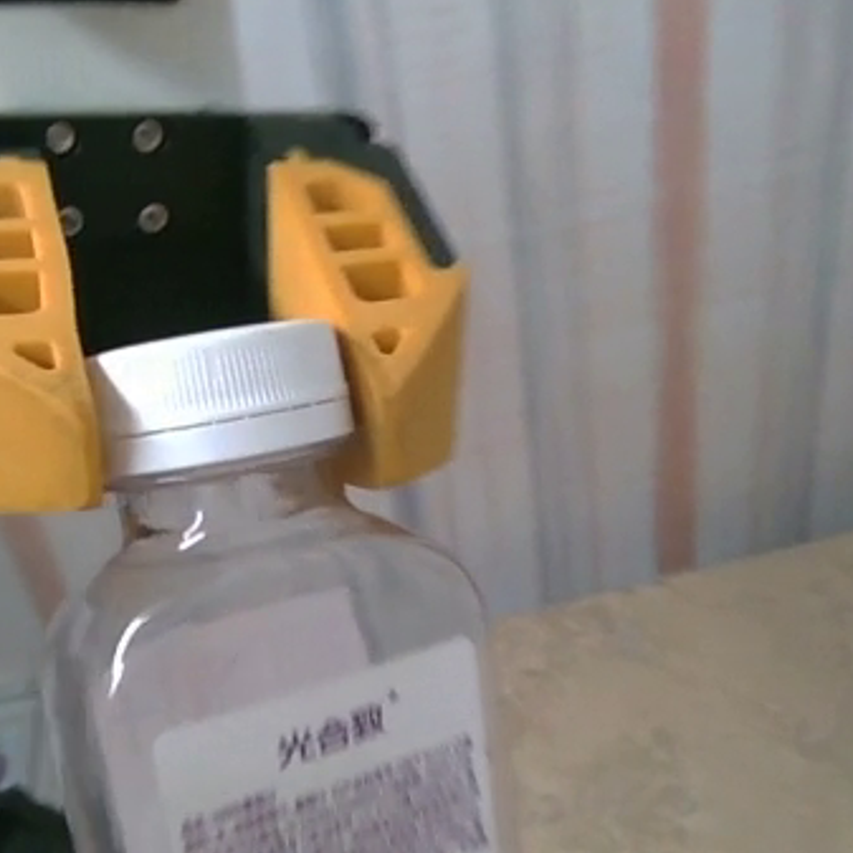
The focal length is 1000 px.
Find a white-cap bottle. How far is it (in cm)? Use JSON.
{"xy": [267, 687], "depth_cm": 14.1}
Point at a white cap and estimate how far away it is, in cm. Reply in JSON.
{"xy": [224, 396], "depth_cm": 13.7}
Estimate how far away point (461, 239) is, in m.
0.694
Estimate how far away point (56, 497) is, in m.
0.137
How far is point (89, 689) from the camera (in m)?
0.137
